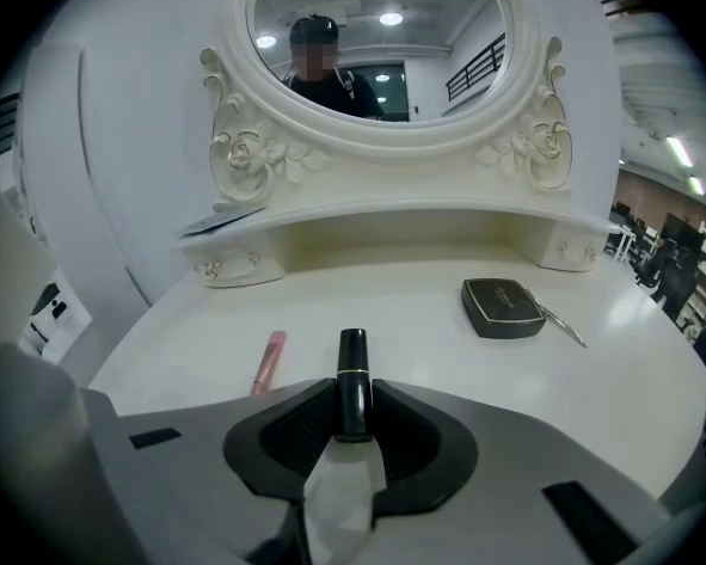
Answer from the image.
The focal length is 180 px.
Q: What's the camera depth reading for the surface at (333, 262)?
A: ~10.9 in
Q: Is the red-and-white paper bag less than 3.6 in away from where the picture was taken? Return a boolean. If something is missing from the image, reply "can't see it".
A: can't see it
Q: Which has the lower depth value, the surface at (459, 394) or the pink tube? If something is missing from the image, reply "can't see it".
A: the surface at (459, 394)
Q: Point to the black compact, then give the depth in inches. If something is missing from the image, reply "can't see it".
A: (503, 307), 5.0 in
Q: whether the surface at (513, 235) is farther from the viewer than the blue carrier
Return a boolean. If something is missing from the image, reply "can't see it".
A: can't see it
